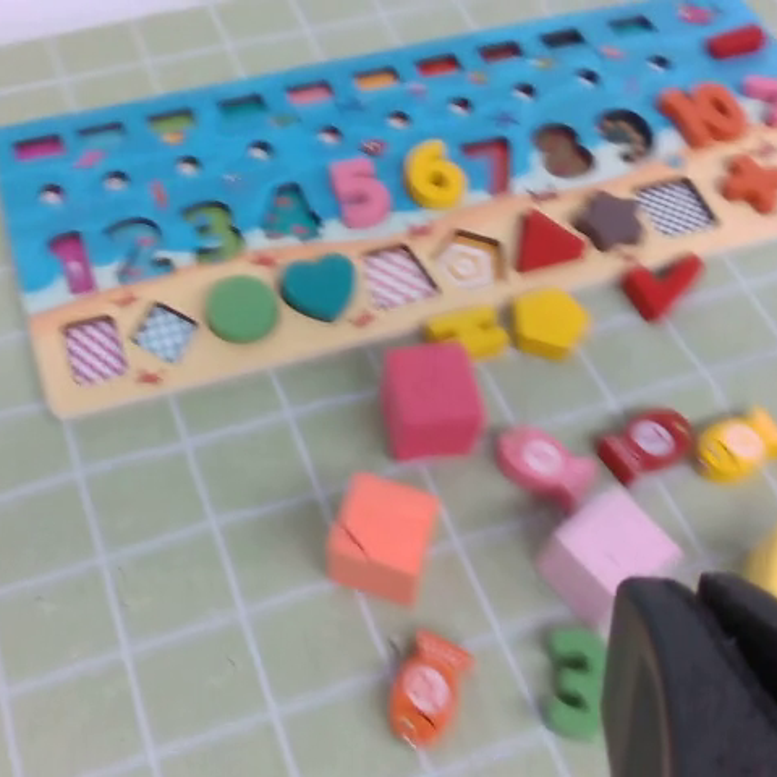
Copying the photo's arrangement of the yellow pentagon at (551, 322) and the orange block at (379, 541) onto a shelf, which side would the yellow pentagon at (551, 322) occupy, left or right? -> right
If a tape measure were stretched from the yellow pentagon at (551, 322) to the orange block at (379, 541), which way would it unroll in the image, left or right? -> left
Would shoving the board at (162, 217) rightward bring it closer to the middle of the picture? -> yes
